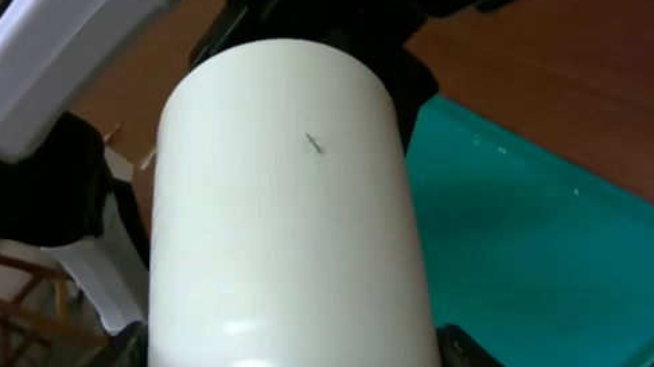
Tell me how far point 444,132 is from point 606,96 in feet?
0.616

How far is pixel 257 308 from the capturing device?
0.248 feet

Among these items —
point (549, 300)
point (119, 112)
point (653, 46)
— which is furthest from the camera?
point (119, 112)

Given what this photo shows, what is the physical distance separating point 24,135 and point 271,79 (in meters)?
0.238

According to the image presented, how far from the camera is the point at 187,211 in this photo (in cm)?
9.1

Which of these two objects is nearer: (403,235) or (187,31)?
(403,235)

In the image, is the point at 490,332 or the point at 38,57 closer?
the point at 38,57

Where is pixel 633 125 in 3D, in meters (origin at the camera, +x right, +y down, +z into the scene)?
(0.332, -0.063, 0.498)

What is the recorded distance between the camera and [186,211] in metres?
0.092

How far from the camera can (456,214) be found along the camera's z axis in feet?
1.780

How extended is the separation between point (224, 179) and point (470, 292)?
0.447 metres

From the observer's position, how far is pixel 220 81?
0.104m

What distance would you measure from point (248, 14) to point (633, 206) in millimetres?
433

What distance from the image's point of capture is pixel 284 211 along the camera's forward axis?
3.37 inches

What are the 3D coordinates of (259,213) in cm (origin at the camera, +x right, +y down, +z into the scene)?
(-1.3, 0.6, 8.5)

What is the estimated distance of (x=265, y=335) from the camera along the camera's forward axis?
0.239 feet

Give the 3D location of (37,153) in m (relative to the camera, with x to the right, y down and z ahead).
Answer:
(-0.198, -0.020, 0.284)

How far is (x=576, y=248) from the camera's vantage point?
455mm

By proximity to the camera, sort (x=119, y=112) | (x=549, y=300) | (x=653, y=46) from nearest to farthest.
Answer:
(x=549, y=300)
(x=653, y=46)
(x=119, y=112)

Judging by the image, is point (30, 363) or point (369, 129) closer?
point (369, 129)

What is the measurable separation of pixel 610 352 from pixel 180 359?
435mm

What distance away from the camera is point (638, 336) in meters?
0.392

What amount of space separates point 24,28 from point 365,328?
0.242 meters
